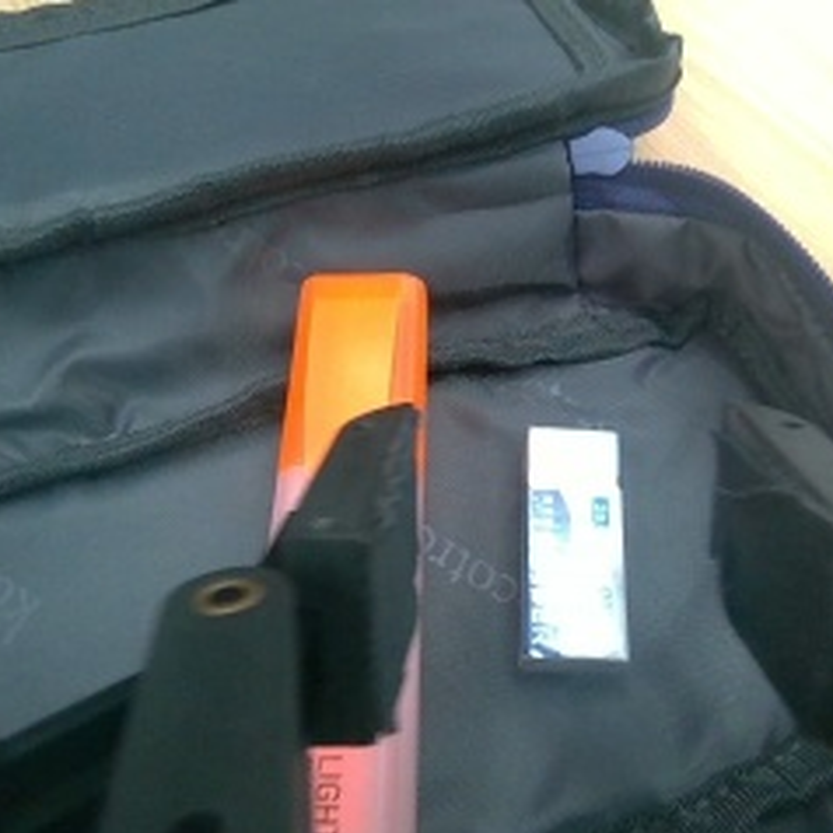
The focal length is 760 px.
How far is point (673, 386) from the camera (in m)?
0.161
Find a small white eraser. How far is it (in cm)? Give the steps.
Location: (572, 544)
Opposite edges: (575, 432), (575, 659)
Size in pixels = 659 - 432 = 227 px
Actual size ≈ 4.1 cm
Depth = focal length * actual size / size in pixels = 760 * 4.1 / 227 = 13.7 cm
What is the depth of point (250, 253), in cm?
14.8
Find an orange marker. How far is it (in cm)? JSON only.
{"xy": [358, 355], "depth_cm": 13.2}
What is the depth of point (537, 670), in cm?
13.0
